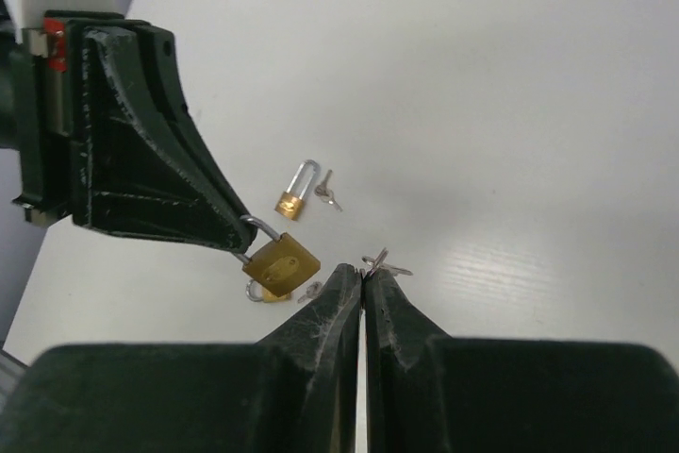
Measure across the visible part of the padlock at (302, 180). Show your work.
Real span ≈ 7.5 cm
Endpoints: (284, 216), (312, 161)
Span in pixels = √((312 − 284)² + (216 − 161)²) = 62 px
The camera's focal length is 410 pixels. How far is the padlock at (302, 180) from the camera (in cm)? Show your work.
Depth = focal length × real span ÷ span in pixels = 410 × 7.5 ÷ 62 = 49.6 cm
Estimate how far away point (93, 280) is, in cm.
60.5
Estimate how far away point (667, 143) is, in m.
0.353
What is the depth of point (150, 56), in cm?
19.9
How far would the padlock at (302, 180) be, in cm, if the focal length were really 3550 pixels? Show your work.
Depth = focal length × real span ÷ span in pixels = 3550 × 7.5 ÷ 62 = 429.4 cm
